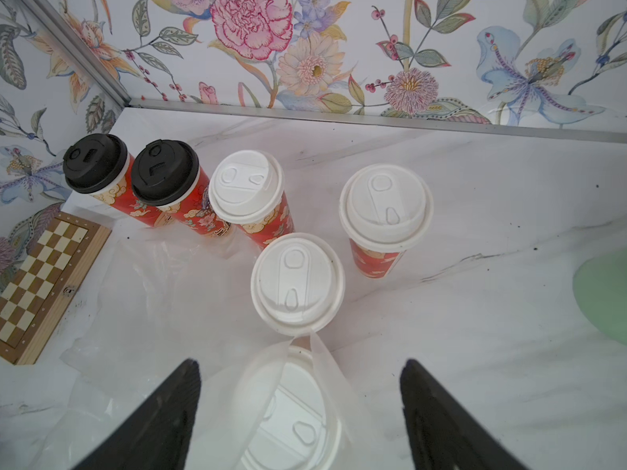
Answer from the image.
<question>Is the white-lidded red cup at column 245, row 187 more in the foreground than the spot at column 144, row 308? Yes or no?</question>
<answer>yes</answer>
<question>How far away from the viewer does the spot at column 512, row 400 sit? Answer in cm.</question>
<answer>33.7 centimeters</answer>
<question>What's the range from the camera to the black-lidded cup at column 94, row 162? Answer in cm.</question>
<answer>33.0 centimeters</answer>
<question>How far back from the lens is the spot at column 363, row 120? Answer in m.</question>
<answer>0.540 meters</answer>
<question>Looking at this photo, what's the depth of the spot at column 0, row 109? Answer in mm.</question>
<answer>478 millimeters</answer>
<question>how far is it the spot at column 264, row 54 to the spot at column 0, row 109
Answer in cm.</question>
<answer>52.9 centimeters</answer>
